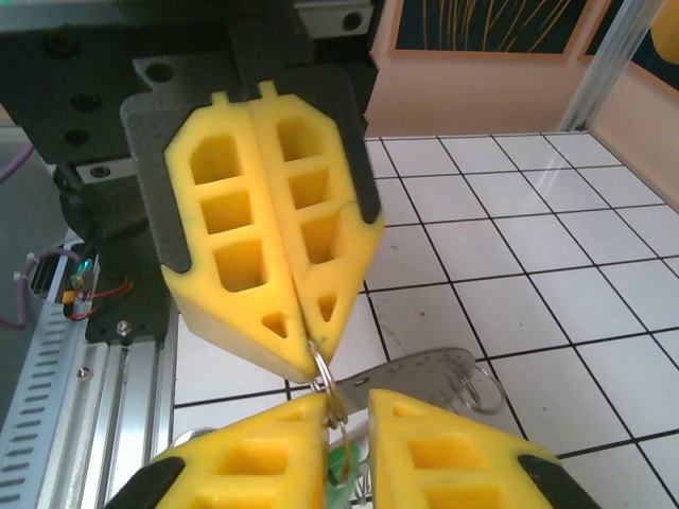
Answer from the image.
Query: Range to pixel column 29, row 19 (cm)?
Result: 8.7 centimetres
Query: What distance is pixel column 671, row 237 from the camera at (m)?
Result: 0.578 metres
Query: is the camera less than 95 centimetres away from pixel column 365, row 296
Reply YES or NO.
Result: YES
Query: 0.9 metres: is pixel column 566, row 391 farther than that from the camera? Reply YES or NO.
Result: NO
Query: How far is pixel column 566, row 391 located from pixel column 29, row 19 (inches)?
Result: 18.1 inches
